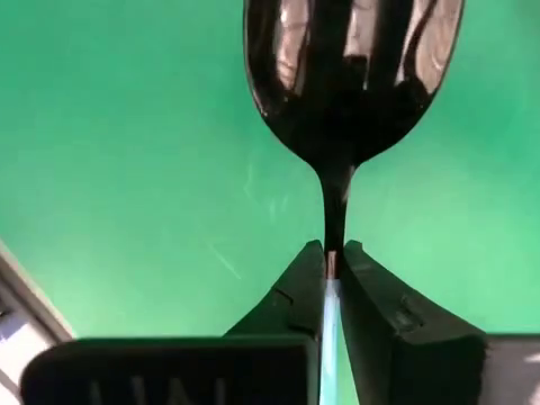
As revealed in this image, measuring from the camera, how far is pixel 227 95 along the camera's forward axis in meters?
0.146

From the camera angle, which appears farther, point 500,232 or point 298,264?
point 500,232

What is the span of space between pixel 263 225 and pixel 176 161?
0.048 m

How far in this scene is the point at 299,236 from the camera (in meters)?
0.168

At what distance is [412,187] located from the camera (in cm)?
14.6

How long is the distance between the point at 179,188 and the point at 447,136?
116 mm

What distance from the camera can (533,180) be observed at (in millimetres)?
133

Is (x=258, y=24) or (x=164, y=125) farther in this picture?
(x=164, y=125)

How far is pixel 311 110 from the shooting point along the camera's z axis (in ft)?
0.275

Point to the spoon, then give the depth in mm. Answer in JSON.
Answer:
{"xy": [349, 66], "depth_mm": 78}

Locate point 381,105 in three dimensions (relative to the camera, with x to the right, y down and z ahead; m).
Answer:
(0.025, -0.022, 0.081)

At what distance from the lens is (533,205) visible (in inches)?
5.41

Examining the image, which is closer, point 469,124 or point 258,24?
point 258,24

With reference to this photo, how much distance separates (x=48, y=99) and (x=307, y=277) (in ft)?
0.475

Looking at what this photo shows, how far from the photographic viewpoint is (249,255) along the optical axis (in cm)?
17.9

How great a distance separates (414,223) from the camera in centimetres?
15.3

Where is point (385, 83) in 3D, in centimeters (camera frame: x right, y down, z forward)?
(2.6, -2.6, 7.9)

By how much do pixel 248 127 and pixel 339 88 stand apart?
0.075 metres
